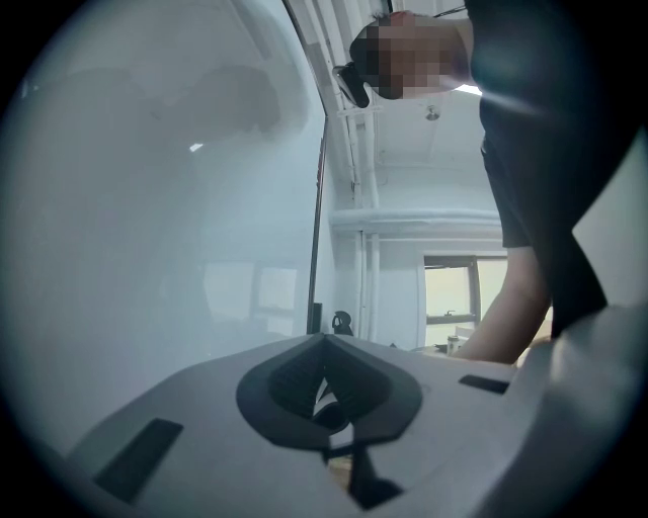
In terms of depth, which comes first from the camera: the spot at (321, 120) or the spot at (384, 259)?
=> the spot at (321, 120)
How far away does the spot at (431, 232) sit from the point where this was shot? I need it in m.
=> about 1.80 metres
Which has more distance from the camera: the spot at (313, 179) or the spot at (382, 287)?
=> the spot at (382, 287)
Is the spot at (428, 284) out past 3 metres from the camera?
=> no
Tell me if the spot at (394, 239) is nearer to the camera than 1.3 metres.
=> no
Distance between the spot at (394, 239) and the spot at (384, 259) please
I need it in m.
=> about 0.32 metres
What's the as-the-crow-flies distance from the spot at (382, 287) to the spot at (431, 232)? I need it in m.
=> about 1.02 metres
